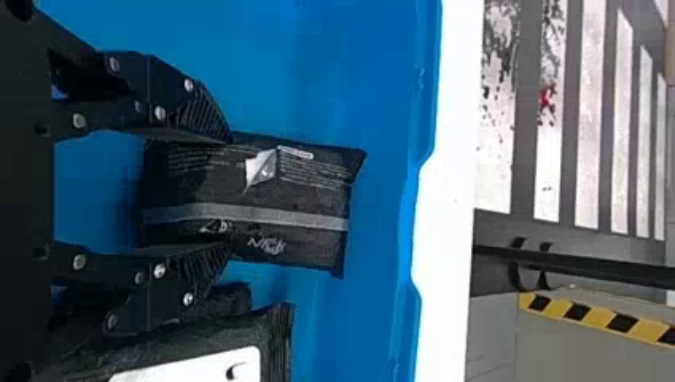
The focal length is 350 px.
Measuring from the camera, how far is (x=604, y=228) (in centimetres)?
305.8

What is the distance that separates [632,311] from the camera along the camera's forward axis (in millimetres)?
1750

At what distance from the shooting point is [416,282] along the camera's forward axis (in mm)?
321

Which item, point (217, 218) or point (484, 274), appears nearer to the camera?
point (217, 218)

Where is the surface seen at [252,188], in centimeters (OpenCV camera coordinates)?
(-4.7, -0.1, 18.1)

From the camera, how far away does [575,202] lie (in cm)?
265.0

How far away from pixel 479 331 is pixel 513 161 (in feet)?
3.26

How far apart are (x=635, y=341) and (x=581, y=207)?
4.403 feet

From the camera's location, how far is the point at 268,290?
224 mm

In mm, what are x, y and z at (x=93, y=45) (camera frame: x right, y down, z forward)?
(-119, -69, 163)

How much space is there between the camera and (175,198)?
16.6 centimetres

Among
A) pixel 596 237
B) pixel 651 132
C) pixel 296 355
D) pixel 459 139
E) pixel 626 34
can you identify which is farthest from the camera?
pixel 651 132

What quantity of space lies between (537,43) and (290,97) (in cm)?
259.8

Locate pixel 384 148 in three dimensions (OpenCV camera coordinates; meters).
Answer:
(0.028, -0.027, 0.227)

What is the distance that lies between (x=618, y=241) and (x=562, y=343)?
6.865 feet

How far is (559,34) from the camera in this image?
2500mm

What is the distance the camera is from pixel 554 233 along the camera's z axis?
7.906 feet

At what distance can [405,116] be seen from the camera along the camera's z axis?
0.718 feet

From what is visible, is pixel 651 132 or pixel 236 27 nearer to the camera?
pixel 236 27

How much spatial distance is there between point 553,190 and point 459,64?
244.6 cm

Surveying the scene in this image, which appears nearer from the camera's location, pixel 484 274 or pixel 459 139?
pixel 459 139

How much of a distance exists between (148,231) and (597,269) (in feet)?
4.49

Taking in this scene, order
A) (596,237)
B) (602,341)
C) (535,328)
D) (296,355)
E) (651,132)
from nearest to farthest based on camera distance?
1. (296,355)
2. (602,341)
3. (535,328)
4. (596,237)
5. (651,132)
